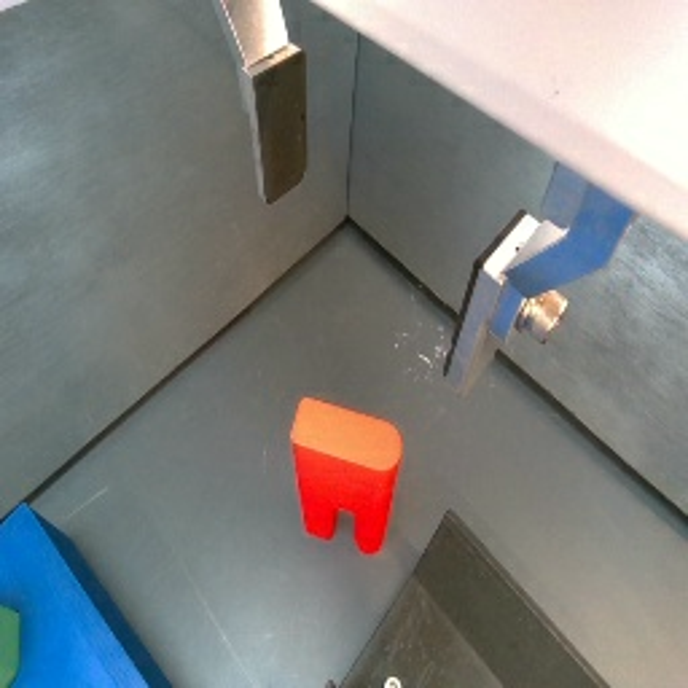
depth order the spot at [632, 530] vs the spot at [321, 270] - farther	the spot at [321, 270]
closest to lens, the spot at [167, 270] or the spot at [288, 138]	the spot at [288, 138]
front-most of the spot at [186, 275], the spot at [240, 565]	the spot at [240, 565]
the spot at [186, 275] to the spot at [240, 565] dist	0.170 meters
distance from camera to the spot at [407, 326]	0.358 meters
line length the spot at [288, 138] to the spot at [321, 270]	0.239 meters
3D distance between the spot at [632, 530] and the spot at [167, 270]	0.359 meters
